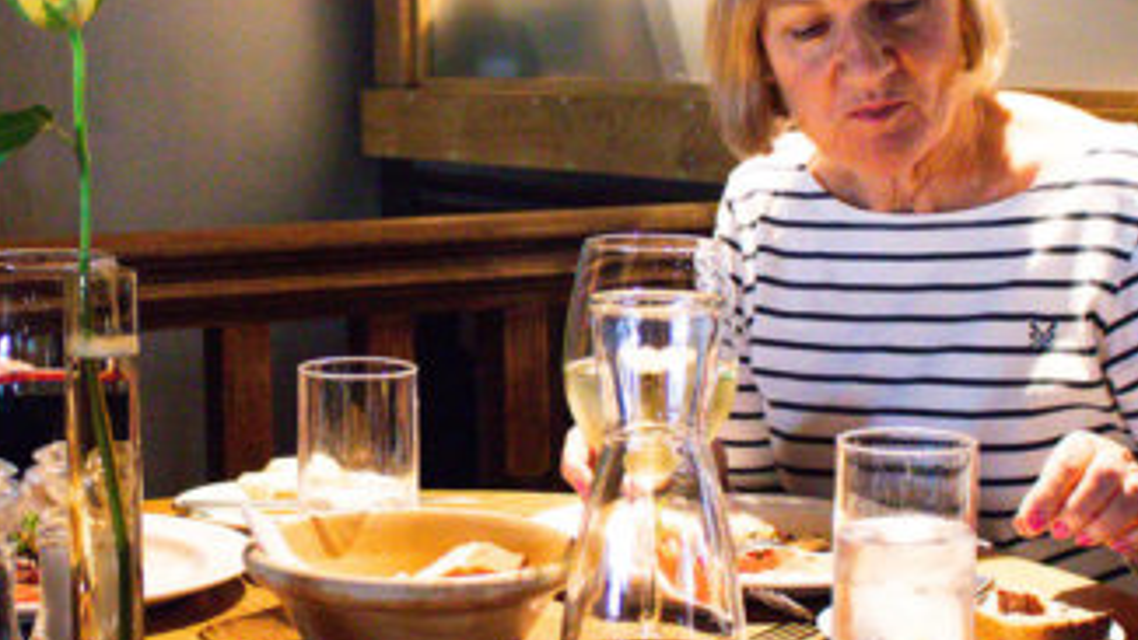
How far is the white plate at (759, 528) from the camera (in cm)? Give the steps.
Opposite edges: (535, 519), (831, 541)
Physical size ≈ 21.6 cm
Size in the image = √((831 − 535)² + (541 − 519)²) = 297 px
Focal length ≈ 2180 px
Depth = focal length × physical size / size in the image = 2180 × 21.6 / 297 = 158.5 cm
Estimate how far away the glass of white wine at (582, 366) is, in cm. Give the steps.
Opposite edges: (593, 236), (593, 452)
Physical size ≈ 15.3 cm
Size in the image = 452 − 236 = 216 px
Depth = focal length × physical size / size in the image = 2180 × 15.3 / 216 = 154.4 cm
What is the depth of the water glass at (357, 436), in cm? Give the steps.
Opposite edges: (357, 356), (357, 513)
Physical size ≈ 10.8 cm
Size in the image = 513 − 356 = 157 px
Depth = focal length × physical size / size in the image = 2180 × 10.8 / 157 = 150.0 cm
